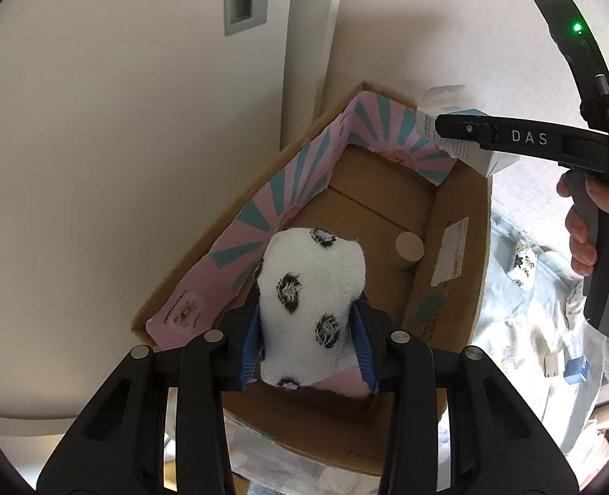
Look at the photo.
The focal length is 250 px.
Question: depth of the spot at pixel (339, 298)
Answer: 4.2 in from the camera.

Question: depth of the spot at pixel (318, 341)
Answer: 4.1 in from the camera.

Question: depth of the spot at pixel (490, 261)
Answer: 10.7 in from the camera.

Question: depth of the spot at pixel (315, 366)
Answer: 4.2 in from the camera.

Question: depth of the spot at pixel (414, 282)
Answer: 9.7 in from the camera.

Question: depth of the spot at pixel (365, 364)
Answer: 3.2 in from the camera.

